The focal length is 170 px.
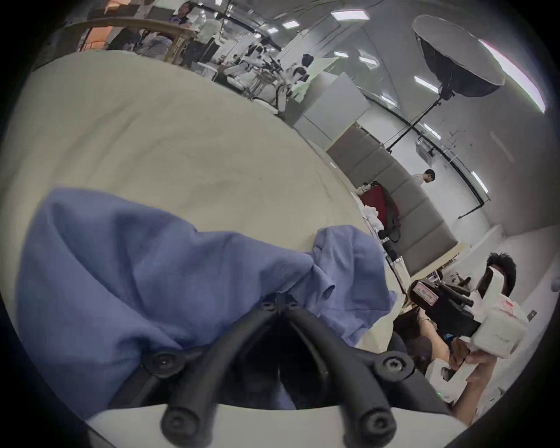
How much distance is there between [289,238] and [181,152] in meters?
0.17

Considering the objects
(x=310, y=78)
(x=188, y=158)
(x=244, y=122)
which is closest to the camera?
(x=188, y=158)

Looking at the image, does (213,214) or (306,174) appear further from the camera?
(306,174)

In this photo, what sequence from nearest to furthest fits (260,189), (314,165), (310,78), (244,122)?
(260,189)
(244,122)
(314,165)
(310,78)

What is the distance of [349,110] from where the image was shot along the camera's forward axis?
2.66 m

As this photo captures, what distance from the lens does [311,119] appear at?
9.044 ft

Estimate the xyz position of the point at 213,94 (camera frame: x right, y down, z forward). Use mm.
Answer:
(-228, -442, 422)

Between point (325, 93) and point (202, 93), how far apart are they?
2.99 meters

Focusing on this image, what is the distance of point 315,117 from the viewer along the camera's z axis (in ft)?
8.98

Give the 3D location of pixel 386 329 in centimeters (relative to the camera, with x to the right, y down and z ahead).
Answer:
(21.9, 21.8, 25.2)

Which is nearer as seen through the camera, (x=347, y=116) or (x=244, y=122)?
(x=244, y=122)

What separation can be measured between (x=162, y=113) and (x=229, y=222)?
0.23 m

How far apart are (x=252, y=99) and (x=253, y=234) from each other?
3059 millimetres

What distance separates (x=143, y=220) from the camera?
0.09m

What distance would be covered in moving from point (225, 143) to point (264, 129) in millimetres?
282

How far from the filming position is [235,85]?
2.42 metres

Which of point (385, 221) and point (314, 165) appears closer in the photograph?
point (314, 165)

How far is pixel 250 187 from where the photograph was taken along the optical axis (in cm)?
22.3

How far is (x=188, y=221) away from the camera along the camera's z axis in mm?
129

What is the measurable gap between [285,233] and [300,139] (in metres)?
0.81

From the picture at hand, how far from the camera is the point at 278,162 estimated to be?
0.36m

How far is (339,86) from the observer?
2.24 metres

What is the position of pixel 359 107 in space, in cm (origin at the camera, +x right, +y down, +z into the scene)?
(161.1, -239.9, 260.6)
